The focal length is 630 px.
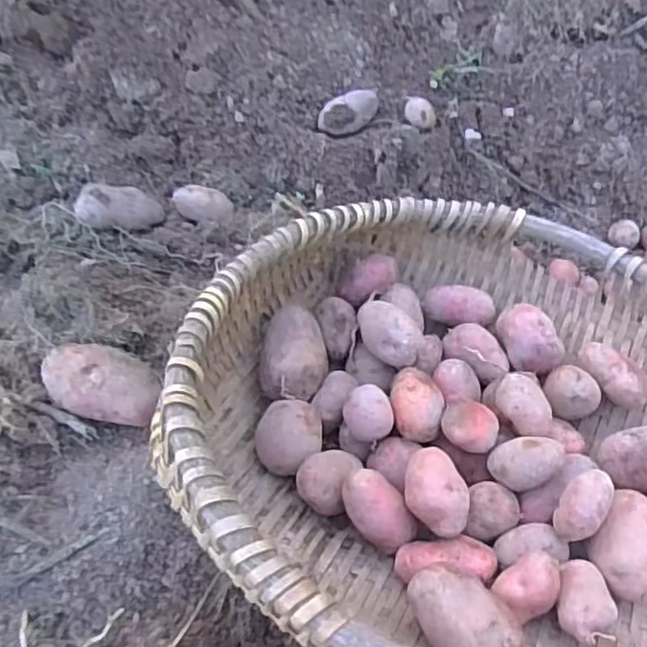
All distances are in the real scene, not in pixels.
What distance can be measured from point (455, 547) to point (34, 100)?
2.753 ft

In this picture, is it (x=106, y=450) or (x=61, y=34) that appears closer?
(x=106, y=450)

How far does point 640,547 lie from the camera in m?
0.421

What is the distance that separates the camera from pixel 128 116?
0.928 metres

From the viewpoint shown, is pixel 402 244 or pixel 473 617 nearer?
pixel 473 617

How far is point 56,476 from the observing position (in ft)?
2.013

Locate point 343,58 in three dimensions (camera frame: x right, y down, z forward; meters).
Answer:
(0.038, -0.349, 0.935)

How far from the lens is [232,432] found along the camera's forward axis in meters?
0.554

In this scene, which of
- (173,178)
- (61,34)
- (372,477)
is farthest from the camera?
(61,34)

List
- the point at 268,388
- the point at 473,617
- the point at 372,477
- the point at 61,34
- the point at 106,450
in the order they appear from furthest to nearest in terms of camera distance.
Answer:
the point at 61,34, the point at 106,450, the point at 268,388, the point at 372,477, the point at 473,617

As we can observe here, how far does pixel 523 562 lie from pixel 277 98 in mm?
689

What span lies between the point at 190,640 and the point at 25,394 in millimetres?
277

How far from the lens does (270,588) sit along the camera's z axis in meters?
0.319

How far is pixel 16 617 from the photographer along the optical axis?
1.821 ft

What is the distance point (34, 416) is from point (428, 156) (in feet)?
1.802

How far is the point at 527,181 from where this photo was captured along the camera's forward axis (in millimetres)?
849

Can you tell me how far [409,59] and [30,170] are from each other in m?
0.517

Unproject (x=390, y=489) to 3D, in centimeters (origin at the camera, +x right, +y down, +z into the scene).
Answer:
(5.3, 13.0, 47.5)

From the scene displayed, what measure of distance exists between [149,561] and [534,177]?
66.1 centimetres

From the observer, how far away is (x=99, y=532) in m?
0.563

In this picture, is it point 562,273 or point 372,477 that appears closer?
point 372,477

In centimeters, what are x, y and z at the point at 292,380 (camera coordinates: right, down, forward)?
(-2.3, 5.2, 55.0)

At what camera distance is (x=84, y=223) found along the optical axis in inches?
29.92
